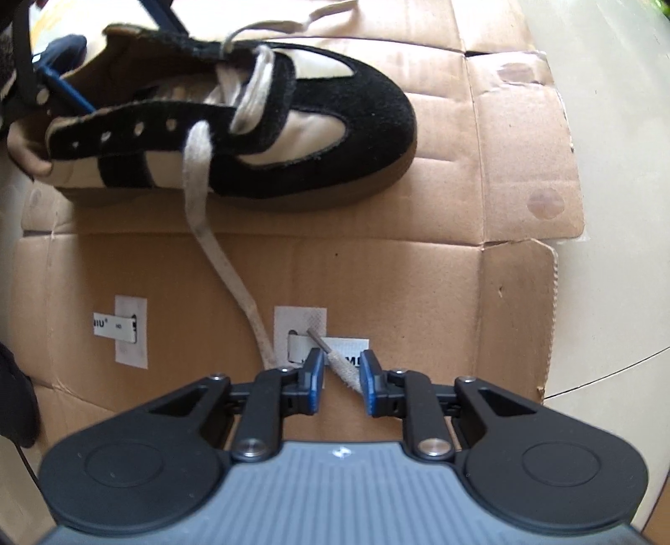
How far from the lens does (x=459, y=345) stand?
6.67 inches

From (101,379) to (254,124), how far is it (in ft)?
0.657

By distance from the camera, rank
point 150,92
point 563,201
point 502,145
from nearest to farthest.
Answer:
point 150,92, point 563,201, point 502,145

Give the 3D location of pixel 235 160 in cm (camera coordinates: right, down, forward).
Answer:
(-4.7, -5.1, 12.1)

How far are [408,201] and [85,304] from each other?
233 millimetres

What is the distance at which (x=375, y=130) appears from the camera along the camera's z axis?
132 millimetres

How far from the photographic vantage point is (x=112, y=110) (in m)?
0.081

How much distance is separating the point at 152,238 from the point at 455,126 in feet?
0.679

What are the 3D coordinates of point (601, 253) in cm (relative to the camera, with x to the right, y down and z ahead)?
(19.8, -2.1, 18.0)

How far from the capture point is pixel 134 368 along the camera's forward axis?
6.54 inches

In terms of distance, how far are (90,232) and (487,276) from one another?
0.266 metres

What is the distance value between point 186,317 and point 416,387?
0.463ft

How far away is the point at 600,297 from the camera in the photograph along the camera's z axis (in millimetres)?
178

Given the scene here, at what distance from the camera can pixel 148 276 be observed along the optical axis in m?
0.169

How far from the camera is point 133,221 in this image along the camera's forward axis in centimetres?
17.0

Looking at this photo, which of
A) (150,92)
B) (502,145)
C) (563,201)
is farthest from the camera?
(502,145)

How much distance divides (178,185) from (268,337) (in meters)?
0.094

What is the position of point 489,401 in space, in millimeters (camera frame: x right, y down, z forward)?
(42, 35, 79)

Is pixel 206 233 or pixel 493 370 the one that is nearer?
pixel 493 370

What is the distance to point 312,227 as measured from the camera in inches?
6.78

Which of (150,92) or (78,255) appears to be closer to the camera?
(150,92)

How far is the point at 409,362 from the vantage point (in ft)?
0.556
